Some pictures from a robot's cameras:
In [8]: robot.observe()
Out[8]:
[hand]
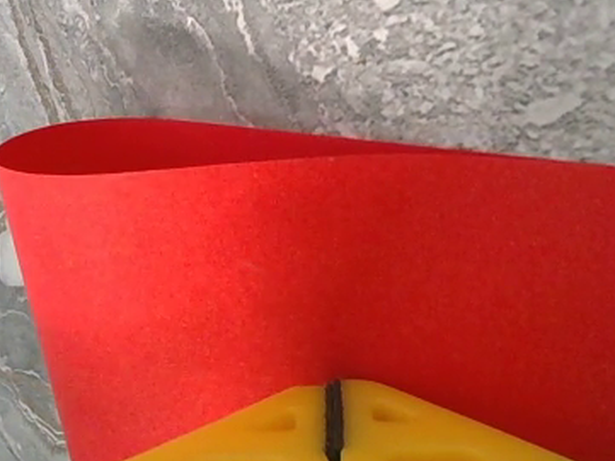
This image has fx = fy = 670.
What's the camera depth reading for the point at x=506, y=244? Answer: 7.8cm.
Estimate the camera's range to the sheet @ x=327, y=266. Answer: 9.1cm.
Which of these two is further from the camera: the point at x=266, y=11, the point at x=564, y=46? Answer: The point at x=266, y=11.
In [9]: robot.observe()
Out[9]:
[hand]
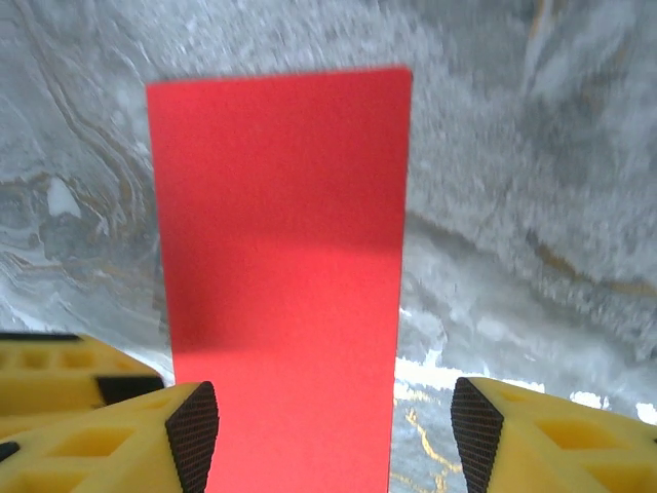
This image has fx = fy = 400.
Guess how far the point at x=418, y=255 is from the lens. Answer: 11.9cm.
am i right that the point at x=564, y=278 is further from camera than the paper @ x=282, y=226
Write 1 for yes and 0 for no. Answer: 0
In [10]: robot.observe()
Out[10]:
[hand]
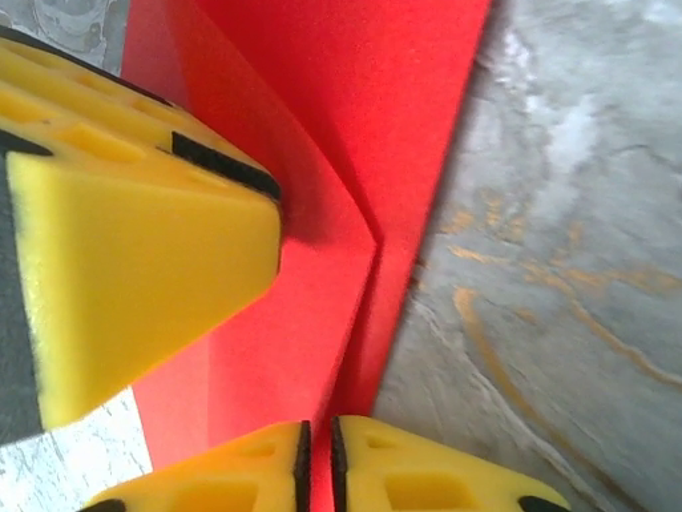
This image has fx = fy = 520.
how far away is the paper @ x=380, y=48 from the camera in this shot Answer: 8.2cm.
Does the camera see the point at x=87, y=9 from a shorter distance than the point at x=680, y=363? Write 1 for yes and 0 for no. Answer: 0
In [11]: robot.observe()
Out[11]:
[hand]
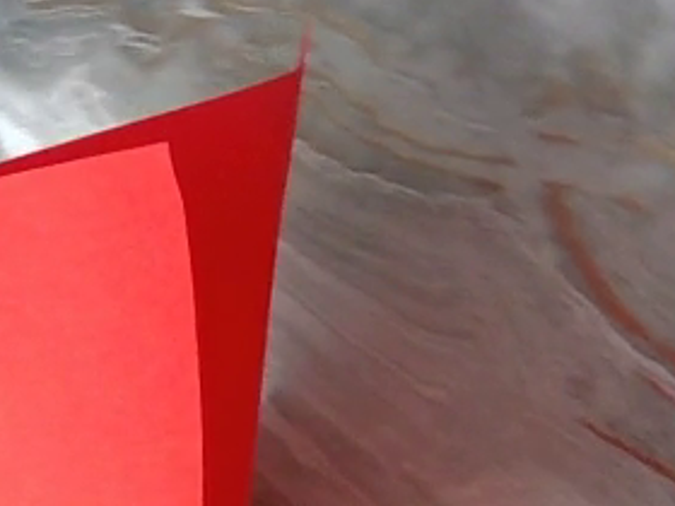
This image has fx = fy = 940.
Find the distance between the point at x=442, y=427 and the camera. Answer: 13.5cm.
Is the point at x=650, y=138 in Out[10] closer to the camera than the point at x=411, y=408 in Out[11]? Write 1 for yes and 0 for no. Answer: 1
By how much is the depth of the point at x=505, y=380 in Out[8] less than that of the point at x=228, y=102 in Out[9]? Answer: 4.9cm.
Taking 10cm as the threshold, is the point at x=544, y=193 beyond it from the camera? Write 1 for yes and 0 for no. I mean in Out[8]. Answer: 0
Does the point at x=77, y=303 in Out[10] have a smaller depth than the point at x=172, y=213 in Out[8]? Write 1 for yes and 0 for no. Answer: 1
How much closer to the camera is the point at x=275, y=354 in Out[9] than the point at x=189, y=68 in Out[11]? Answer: 2.3cm.
